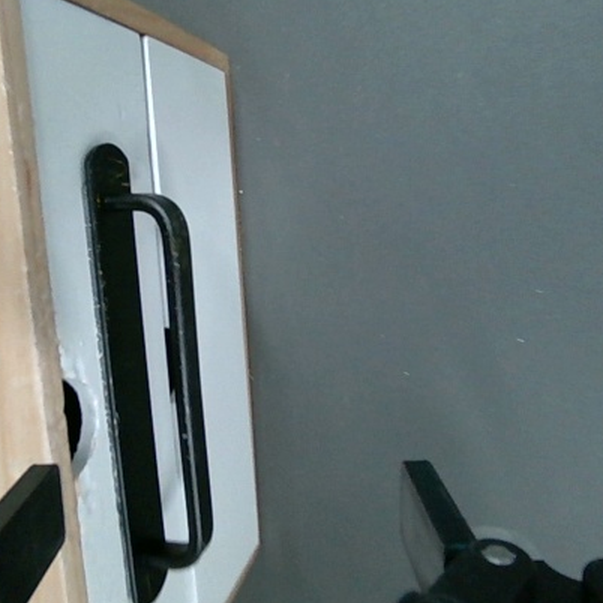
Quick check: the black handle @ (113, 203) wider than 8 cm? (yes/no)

No

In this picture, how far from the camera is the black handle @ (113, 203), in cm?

Estimated at 23.5 cm.

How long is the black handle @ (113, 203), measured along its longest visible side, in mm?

It comes to about 168 mm.

